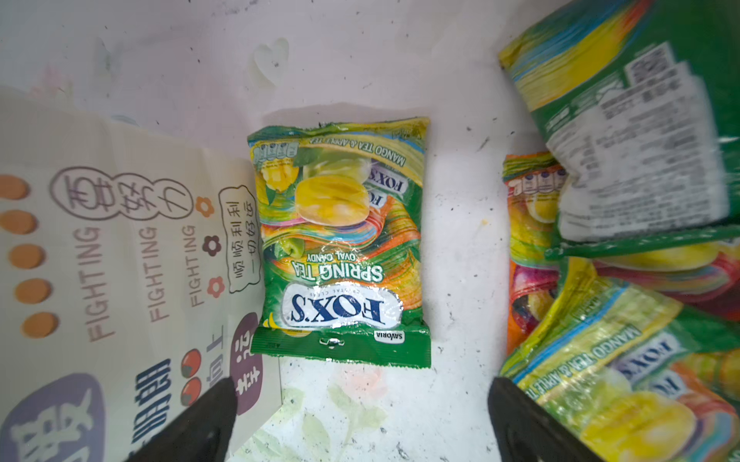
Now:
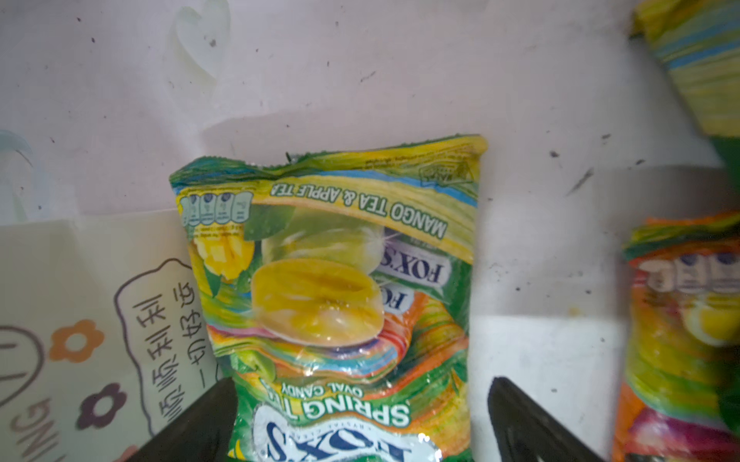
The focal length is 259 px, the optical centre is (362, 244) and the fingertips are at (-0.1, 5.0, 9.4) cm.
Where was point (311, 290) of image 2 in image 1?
[329, 193]
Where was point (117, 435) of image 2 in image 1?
[216, 266]
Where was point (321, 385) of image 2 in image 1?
[331, 253]
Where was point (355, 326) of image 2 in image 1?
[352, 214]
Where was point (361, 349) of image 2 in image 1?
[355, 227]
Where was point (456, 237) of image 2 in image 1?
[411, 167]
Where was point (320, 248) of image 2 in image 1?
[336, 169]
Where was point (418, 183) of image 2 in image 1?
[390, 137]
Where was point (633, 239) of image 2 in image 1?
[505, 170]
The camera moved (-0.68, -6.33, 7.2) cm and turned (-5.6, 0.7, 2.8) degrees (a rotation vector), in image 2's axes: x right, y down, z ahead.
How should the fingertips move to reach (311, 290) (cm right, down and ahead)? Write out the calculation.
In image 1: (329, 193)
Lens distortion: small
Without the rotation = (329, 193) rotated by (5.6, -0.7, -2.8) degrees = (322, 168)
Parallax in y = 168 - 290 = -122 px
Pixels from centre = 168 - 244 = -76 px
Depth = (focal length × move down - pixels from centre × move ahead) / parallax = (259 × (-6.33) - (-76) × 7.2) / (-122) = (-1639.47 - (-547.2)) / (-122) = -1092.27 / (-122) = 9.0 cm
Right of the camera = (x - centre x) × depth / focal length = (311 - 362) × 9.0 / 259 = -1.8 cm
Down from the camera = (y - centre y) × depth / focal length = (290 - 244) × 9.0 / 259 = 1.6 cm
From the fingertips = (right, down, depth) - fingertips = (-1.8, 1.6, 9.0) - (-0.1, 5.0, 9.4) = (-1.7, -3.4, -0.4) cm
Would the fingertips close on that exact spot? no
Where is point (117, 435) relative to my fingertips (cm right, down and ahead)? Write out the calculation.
In image 1: (216, 266)
Lens distortion: small
Without the rotation = (216, 266) rotated by (5.6, -0.7, -2.8) degrees = (213, 248)
Parallax in y = 248 - 435 = -187 px
Pixels from centre = 248 - 244 = 4 px
Depth = (focal length × move down - pixels from centre × move ahead) / parallax = (259 × (-6.33) - 4 × 7.2) / (-187) = (-1639.47 - 28.8) / (-187) = -1668.27 / (-187) = 8.9 cm
Right of the camera ≈ -8.5 cm
Down from the camera ≈ 6.1 cm
From the fingertips = (right, down, depth) - fingertips = (-8.5, 6.1, 8.9) - (-0.1, 5.0, 9.4) = (-8.4, 1.1, -0.5) cm
Would the fingertips close on that exact spot? no
